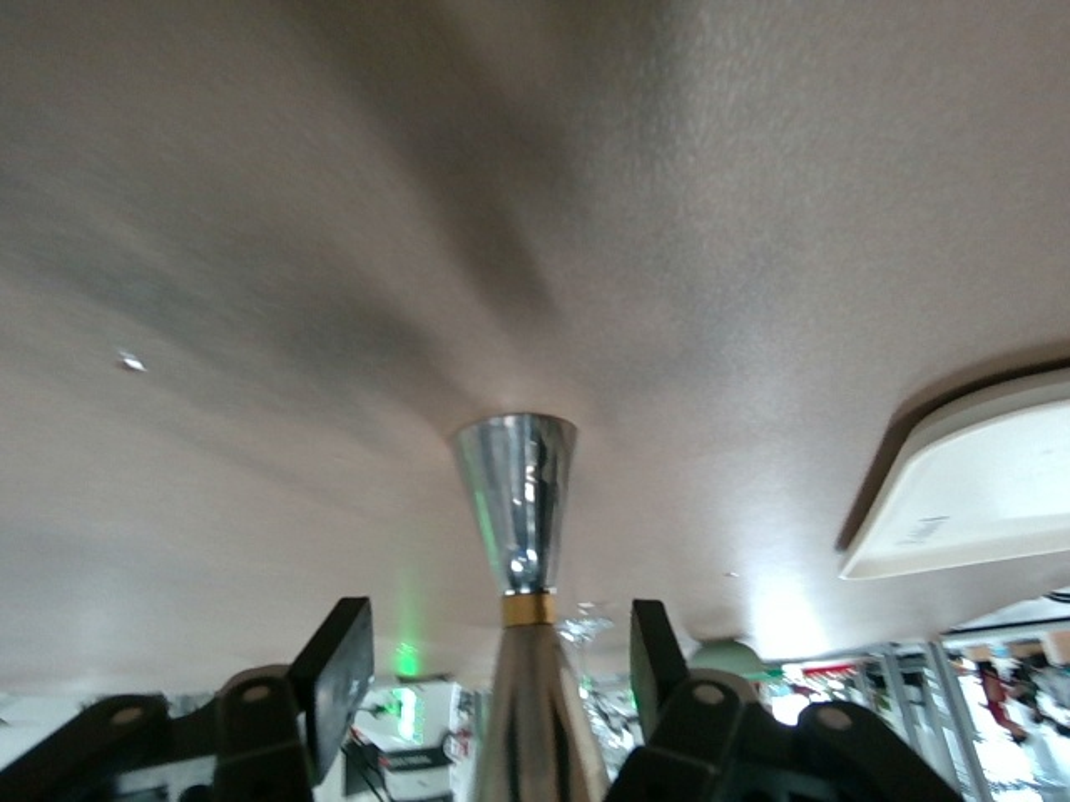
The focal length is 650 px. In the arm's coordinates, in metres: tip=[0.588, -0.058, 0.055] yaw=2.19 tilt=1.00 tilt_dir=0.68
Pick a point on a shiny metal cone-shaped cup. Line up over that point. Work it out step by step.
Shiny metal cone-shaped cup: pixel (540, 756)
Going straight down, the gripper lands at: (485, 479)
Offset right in the picture ≈ 0.008 m
Offset up in the picture ≈ -0.006 m
Picture right, in the arm's axes = (cos(yaw), sin(yaw)) = (cos(2.19), sin(2.19)) = (-0.580, 0.814)
Picture up, in the arm's axes = (-sin(yaw), cos(yaw)) = (-0.814, -0.580)
Move = offset right * picture right + offset up * picture up = 0.008 * (-0.580, 0.814) + (-0.006) * (-0.814, -0.580) = (0.000, 0.010) m
Goal = tip + move = (0.588, -0.058) + (0.000, 0.010) = (0.588, -0.048) m
Distance to move = sqrt(0.000^2 + 0.010^2) = 0.010 m
Lined up to begin with (within 0.02 m)? 0.010 < 0.02, so yes
